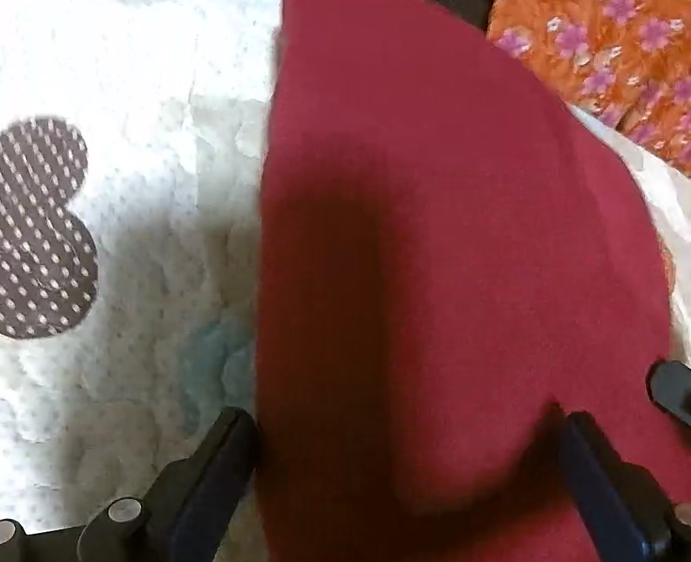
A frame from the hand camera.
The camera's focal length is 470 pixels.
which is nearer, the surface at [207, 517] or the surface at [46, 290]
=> The closer one is the surface at [207, 517].
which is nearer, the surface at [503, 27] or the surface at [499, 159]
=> The closer one is the surface at [499, 159].
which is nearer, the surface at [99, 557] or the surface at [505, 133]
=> The closer one is the surface at [99, 557].
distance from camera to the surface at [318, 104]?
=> Somewhere near 15.2 centimeters.
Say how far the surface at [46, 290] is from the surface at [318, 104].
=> 10.7 centimeters or so.
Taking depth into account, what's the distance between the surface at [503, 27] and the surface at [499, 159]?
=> Roughly 23.3 centimeters.
